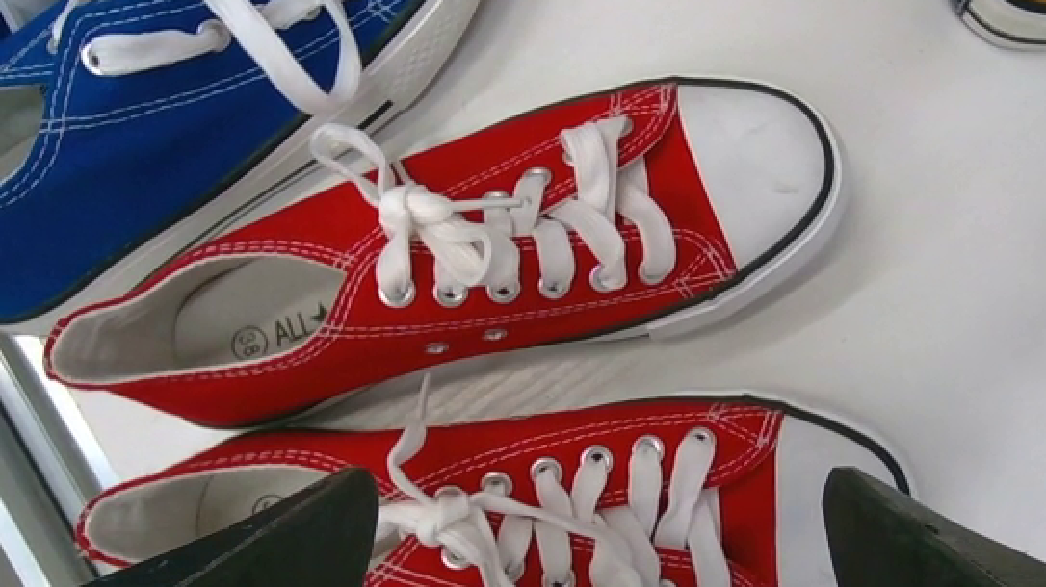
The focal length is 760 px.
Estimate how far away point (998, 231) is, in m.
0.281
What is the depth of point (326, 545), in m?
0.124
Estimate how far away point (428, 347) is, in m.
0.237
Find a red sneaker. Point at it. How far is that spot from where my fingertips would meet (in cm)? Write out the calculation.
Where the fingertips would meet: at (597, 491), depth ≈ 14.9 cm
Red sneaker: at (640, 208), depth ≈ 23.4 cm
Forward = object depth − fingertip depth = 23.4 − 14.9 = 8.5 cm
Right of the fingertips ≈ 1.1 cm
Down from the fingertips ≈ -7.6 cm
Straight-line distance = √(forward² + right² + down²) = √(8.5² + 1.1² + (-7.6)²) = 11.5 cm
